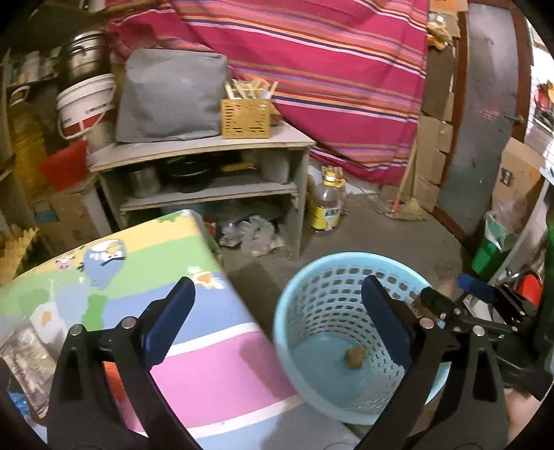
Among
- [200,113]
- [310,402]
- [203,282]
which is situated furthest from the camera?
[200,113]

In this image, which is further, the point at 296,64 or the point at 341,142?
the point at 341,142

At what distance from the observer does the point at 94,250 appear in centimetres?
29.8

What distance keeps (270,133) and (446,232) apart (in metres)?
1.392

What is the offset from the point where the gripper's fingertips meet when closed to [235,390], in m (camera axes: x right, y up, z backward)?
(-0.042, -0.139, -0.034)

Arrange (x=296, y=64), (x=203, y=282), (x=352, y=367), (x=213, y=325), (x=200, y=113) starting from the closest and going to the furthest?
(x=213, y=325), (x=203, y=282), (x=352, y=367), (x=200, y=113), (x=296, y=64)

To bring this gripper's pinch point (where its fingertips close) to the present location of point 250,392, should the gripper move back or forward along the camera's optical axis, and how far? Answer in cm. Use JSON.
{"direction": "forward", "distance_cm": 3.4}

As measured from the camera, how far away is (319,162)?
1189 millimetres

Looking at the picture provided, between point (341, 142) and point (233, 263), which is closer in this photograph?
point (233, 263)

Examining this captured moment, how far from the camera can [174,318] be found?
3.24 inches

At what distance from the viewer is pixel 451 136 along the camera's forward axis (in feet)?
3.316

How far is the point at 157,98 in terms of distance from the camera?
0.541 meters

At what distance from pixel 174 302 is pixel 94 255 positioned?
0.363 m

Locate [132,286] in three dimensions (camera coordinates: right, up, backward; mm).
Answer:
(-218, -100, -258)

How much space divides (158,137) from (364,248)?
1.081m

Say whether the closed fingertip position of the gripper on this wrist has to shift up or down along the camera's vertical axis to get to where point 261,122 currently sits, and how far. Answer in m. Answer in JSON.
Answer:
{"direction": "up", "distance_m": 0.339}

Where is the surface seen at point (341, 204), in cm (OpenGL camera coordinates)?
(34.5, 8.6, -109.9)

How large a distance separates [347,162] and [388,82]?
1.857 feet

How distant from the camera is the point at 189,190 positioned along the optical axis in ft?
2.420

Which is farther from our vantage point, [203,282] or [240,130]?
[240,130]

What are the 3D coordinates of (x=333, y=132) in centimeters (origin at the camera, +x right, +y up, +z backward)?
(29.9, 46.2, -102.8)

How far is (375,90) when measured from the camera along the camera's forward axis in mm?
928

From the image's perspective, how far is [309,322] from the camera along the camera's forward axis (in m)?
0.361

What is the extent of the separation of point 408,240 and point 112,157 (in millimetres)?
1524

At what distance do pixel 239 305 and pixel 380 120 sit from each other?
1.233 metres

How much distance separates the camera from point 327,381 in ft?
1.065

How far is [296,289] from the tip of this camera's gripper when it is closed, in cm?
14.0
